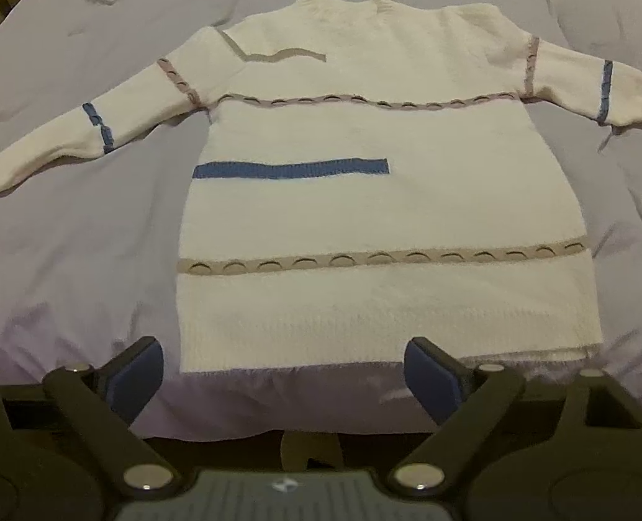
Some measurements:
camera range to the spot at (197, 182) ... 51 cm
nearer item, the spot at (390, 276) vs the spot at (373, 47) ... the spot at (390, 276)
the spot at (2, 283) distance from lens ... 46 cm
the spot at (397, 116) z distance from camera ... 55 cm
